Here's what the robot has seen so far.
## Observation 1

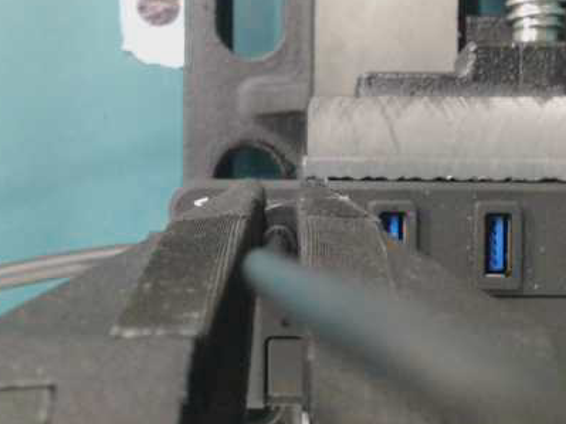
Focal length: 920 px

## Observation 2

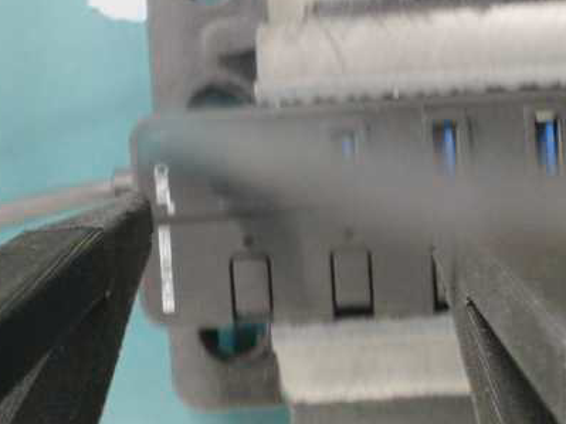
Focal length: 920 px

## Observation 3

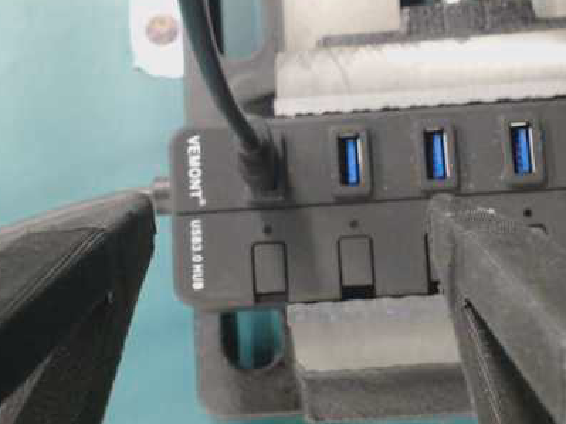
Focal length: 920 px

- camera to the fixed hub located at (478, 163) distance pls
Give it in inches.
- around 8.6 inches
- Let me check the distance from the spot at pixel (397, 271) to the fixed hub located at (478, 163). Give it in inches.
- around 1.3 inches
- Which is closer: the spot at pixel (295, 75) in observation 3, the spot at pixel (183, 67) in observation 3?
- the spot at pixel (295, 75) in observation 3
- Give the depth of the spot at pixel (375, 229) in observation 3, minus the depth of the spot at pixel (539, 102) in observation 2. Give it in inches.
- 1.3 inches
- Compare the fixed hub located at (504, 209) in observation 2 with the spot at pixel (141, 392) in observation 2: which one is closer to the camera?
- the fixed hub located at (504, 209) in observation 2
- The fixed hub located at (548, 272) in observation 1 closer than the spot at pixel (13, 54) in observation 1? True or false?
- true
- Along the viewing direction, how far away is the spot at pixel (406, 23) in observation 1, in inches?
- around 8.1 inches
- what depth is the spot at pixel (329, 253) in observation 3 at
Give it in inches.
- around 8.6 inches
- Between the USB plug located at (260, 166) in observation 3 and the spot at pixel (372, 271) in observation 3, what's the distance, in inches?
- around 1.5 inches
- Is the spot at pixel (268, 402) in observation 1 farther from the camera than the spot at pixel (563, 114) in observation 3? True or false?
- false
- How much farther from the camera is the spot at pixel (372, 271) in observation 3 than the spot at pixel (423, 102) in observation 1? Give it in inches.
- 1.3 inches
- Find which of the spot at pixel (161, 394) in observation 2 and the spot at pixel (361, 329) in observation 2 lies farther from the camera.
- the spot at pixel (161, 394) in observation 2
